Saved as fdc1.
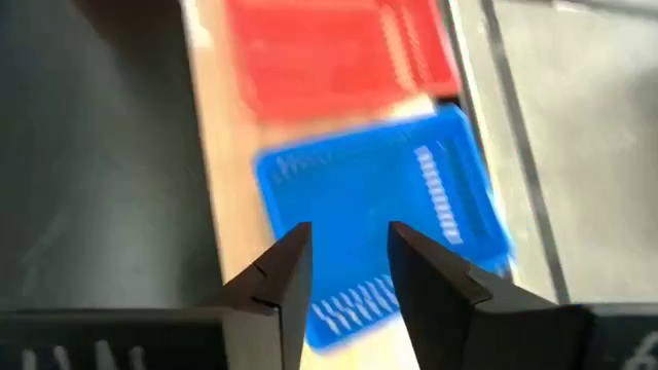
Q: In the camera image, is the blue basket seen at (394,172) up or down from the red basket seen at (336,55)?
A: down
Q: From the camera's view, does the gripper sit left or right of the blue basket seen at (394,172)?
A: left
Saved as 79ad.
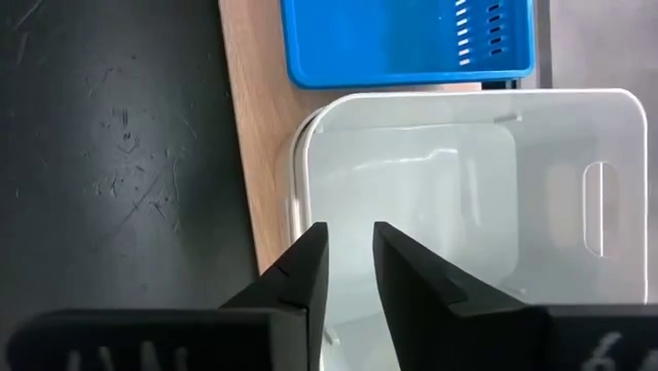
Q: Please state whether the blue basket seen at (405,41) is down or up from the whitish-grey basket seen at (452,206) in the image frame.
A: up
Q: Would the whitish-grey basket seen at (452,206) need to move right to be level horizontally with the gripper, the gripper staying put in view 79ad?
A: nope
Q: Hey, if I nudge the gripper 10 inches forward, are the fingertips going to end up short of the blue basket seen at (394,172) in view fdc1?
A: nope
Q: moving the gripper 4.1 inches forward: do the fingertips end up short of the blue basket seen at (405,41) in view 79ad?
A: yep
